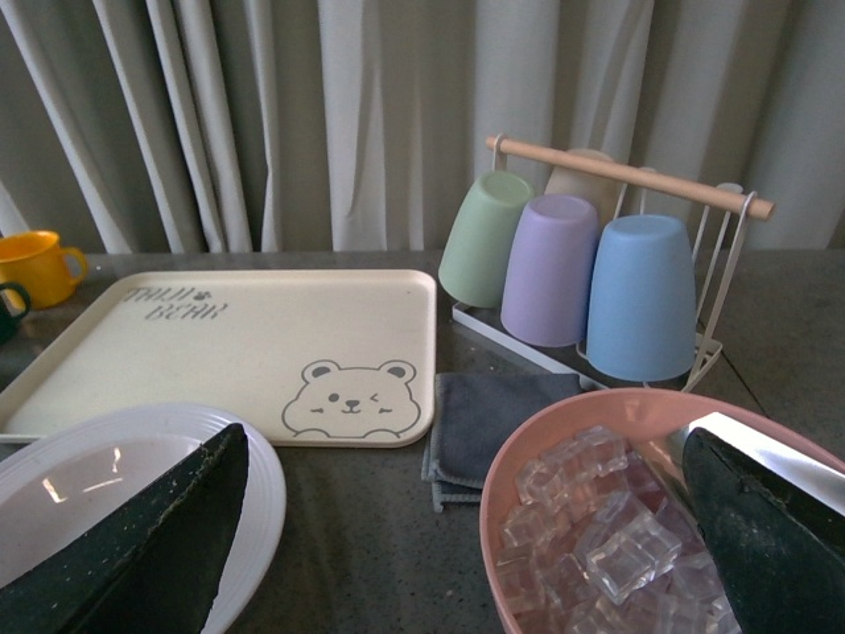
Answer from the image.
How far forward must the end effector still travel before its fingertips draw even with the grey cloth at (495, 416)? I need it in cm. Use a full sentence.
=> Along where the gripper points, the separation between its tips and the grey cloth at (495, 416) is 24.6 cm.
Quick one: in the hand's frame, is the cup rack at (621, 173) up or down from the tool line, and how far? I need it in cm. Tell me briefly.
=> It's 4.1 cm down in the gripper's frame.
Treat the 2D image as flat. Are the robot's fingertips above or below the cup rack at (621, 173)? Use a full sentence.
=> The robot's fingertips appear below the cup rack at (621, 173) in the 2D image.
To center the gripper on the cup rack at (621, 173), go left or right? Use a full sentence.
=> To bring the tool in line with the cup rack at (621, 173), nudge it right.
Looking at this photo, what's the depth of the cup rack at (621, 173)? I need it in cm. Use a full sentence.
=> The distance between the camera and the cup rack at (621, 173) comes out to 43.8 cm.
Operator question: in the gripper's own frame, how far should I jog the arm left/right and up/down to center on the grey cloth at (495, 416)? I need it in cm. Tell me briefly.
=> Go 4.9 cm to the right and 20.1 cm down.
